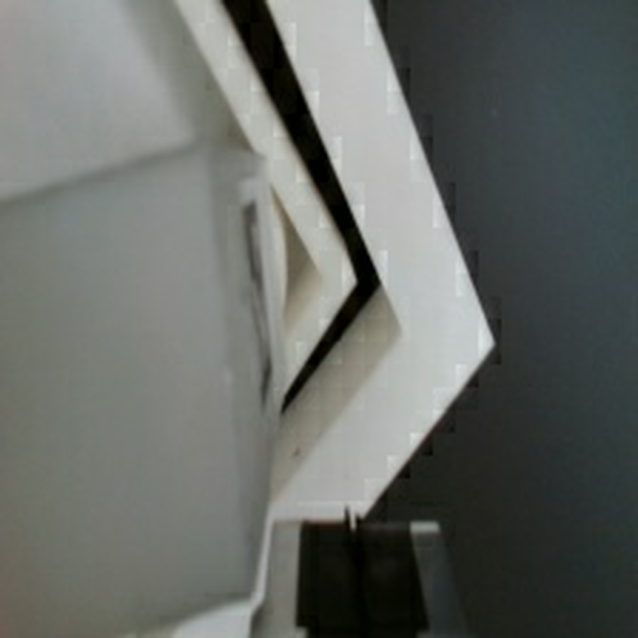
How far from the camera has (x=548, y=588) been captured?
0.592 ft

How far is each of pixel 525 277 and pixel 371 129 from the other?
7.4 centimetres

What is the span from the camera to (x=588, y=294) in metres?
0.161

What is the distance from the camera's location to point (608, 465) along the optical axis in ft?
0.570

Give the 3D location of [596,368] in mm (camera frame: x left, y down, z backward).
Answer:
(-100, 11, -166)

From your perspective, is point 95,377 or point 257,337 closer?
point 95,377

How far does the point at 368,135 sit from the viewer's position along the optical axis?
0.379ft

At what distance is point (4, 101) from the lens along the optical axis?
0.131 m

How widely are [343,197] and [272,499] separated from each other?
5.7 cm

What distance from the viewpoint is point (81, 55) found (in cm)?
13.1

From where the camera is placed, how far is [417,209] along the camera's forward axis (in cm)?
12.0

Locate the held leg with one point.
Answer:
[357,579]

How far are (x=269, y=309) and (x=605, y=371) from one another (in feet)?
0.454

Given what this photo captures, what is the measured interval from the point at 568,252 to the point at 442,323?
0.203ft

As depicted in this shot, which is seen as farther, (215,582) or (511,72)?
(511,72)

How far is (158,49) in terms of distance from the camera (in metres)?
0.132

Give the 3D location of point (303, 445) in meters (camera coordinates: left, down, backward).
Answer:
(0.006, 0.022, -0.133)

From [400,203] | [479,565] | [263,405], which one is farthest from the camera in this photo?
[479,565]
